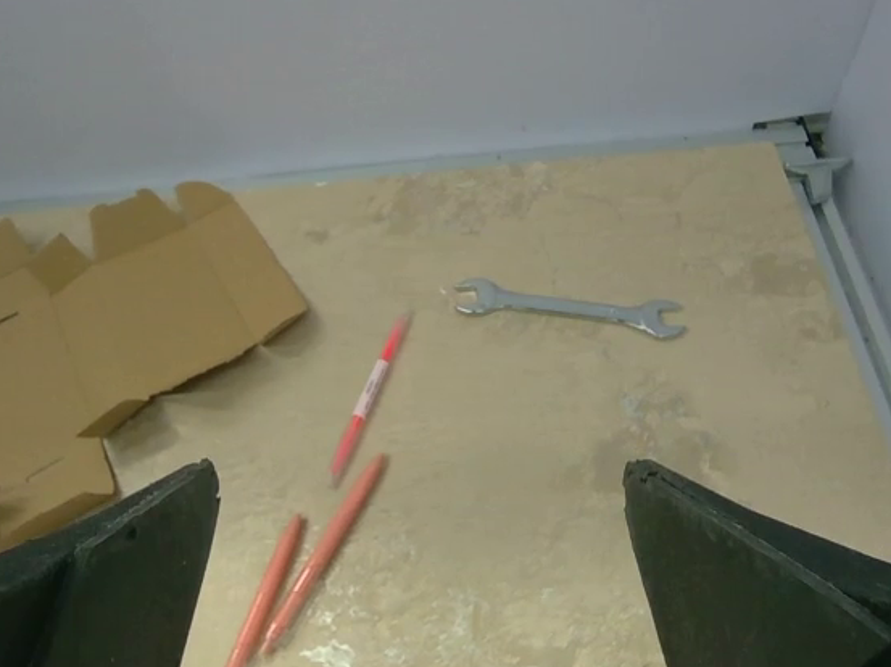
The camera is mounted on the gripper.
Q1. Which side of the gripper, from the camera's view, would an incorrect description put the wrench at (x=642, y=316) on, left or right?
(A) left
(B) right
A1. (A)

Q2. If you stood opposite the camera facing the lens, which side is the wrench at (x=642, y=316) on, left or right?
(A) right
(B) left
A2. (B)

